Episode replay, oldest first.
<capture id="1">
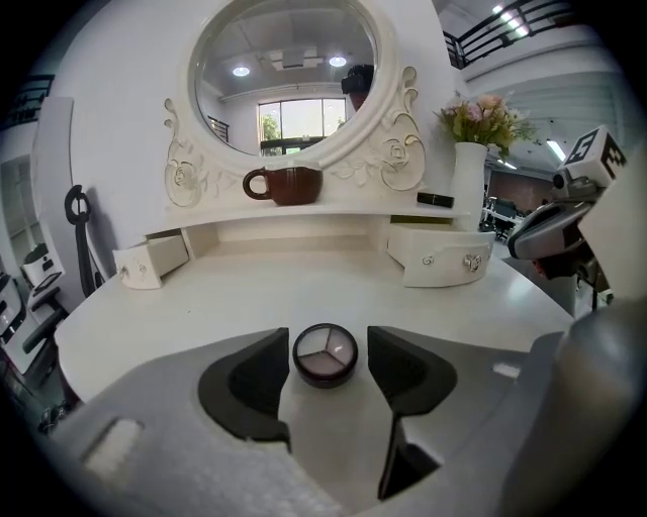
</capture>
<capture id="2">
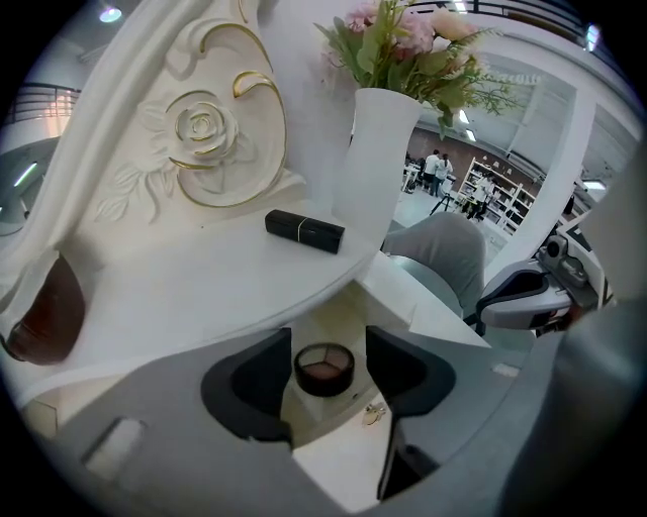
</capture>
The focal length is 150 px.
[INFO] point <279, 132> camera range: 12.9 centimeters
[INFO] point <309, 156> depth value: 20.3 centimeters
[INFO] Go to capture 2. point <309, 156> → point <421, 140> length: 584.6 centimeters
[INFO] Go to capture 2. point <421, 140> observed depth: 372.4 centimeters
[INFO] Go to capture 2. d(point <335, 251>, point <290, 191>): 10.9 centimeters
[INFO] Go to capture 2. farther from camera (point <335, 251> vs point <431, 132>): point <431, 132>
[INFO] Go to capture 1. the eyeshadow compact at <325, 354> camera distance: 10.0 centimeters
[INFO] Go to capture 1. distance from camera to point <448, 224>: 26.0 centimeters
